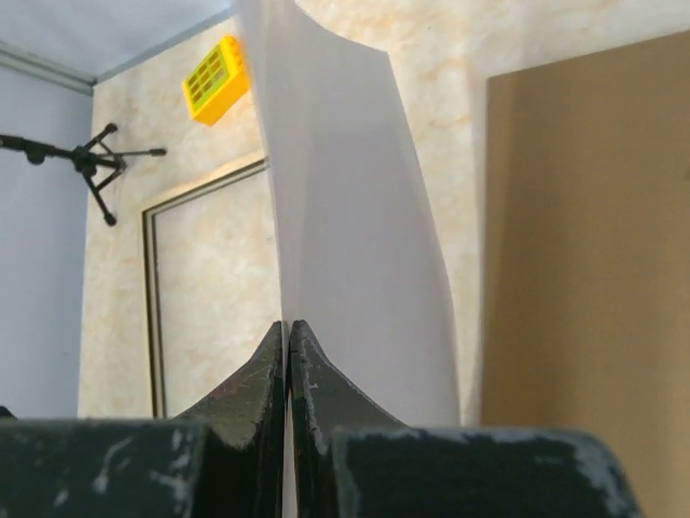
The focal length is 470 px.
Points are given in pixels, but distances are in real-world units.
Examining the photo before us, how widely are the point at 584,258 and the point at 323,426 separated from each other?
1.159 ft

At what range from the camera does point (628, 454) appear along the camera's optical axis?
0.346 metres

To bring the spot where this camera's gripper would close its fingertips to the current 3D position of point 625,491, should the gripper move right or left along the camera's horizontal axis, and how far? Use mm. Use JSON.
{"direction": "right", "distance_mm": 36}

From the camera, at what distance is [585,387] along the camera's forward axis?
0.363 m

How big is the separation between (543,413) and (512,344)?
0.186 feet

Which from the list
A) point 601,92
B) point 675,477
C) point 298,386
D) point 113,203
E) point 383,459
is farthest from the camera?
point 113,203

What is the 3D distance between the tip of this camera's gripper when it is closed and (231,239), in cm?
46.2

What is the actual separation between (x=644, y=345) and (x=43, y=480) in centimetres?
39.4

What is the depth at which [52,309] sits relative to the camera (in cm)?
80.9

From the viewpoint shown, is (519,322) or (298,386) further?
(519,322)

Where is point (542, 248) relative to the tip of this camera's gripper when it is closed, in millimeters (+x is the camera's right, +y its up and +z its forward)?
(174, 30, 238)

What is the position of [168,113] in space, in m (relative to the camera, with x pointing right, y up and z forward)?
(-0.266, 0.219, 0.683)

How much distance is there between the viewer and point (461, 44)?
0.436 metres

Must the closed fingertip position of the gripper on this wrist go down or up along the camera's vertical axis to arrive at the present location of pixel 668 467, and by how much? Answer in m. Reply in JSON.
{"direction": "down", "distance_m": 0.120}

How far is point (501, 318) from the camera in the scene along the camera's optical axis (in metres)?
0.400

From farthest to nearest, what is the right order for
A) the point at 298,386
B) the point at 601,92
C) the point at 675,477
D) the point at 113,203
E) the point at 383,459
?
the point at 113,203, the point at 601,92, the point at 675,477, the point at 298,386, the point at 383,459

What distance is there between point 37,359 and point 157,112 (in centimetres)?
49.3

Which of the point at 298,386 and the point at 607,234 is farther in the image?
the point at 607,234

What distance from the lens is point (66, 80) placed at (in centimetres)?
81.9

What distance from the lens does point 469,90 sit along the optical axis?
1.406ft

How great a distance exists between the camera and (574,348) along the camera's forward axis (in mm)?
369

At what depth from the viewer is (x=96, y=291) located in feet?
2.524

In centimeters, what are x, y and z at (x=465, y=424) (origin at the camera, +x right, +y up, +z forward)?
(10.3, -14.3, 41.0)

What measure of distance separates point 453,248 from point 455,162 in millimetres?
78

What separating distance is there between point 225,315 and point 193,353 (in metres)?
0.083

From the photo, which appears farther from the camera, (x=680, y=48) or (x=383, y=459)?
(x=680, y=48)

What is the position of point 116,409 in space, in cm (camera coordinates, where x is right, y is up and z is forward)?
(-36.6, -24.1, 71.3)
